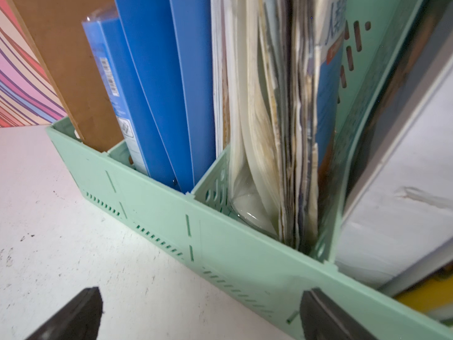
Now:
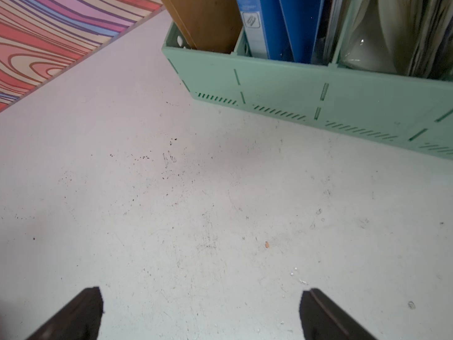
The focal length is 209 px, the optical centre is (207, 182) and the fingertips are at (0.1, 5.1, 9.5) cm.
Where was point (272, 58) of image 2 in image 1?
[150, 175]
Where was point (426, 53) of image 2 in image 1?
[289, 219]
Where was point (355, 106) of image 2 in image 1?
[221, 254]
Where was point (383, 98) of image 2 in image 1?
[243, 251]
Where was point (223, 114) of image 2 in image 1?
[104, 224]
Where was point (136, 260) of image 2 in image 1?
out of view
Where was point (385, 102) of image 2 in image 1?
[247, 258]
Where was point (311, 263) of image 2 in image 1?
out of view
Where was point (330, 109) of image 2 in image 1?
[201, 251]
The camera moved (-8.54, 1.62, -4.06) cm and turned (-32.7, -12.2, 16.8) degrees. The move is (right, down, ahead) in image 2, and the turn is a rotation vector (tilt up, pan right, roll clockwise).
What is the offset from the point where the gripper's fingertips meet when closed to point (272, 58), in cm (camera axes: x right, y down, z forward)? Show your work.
Match in image 1: (150, 175)
Lens distortion: small
With the camera's turn undone = (150, 175) rotated by (32.7, 12.2, -16.8) degrees = (171, 57)
Shift in x = 171 - 272 = -101 px
Pixels from centre = 171 - 207 = -36 px
Depth = (focal length * move right - pixels from centre * move ahead) / shift = (209 * (-8.54) - (-36) * (-4.06)) / (-101) = (-1784.86 - 146.16) / (-101) = -1931.02 / (-101) = 19.1 cm
Right of the camera ~ 5.9 cm
Down from the camera ~ -10.6 cm
From the fingertips = (right, down, depth) - fingertips = (5.9, -10.6, 19.1) - (0.1, 5.1, 9.5) = (5.8, -15.7, 9.6) cm
Is that point where the fingertips would close? no
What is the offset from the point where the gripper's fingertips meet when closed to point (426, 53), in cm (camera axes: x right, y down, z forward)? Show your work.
Match in image 1: (289, 219)
Lens distortion: small
With the camera's turn undone = (289, 219) rotated by (32.7, 12.2, -16.8) degrees = (349, 52)
Shift in x = 349 - 426 = -77 px
Pixels from centre = 349 - 207 = 142 px
Depth = (focal length * move right - pixels from centre * move ahead) / shift = (209 * (-8.54) - 142 * (-4.06)) / (-77) = (-1784.86 - (-576.52)) / (-77) = -1208.34 / (-77) = 15.7 cm
Right of the camera ~ 16.5 cm
Down from the camera ~ -9.1 cm
From the fingertips = (right, down, depth) - fingertips = (16.5, -9.1, 15.7) - (0.1, 5.1, 9.5) = (16.4, -14.2, 6.2) cm
Is that point where the fingertips would close? no
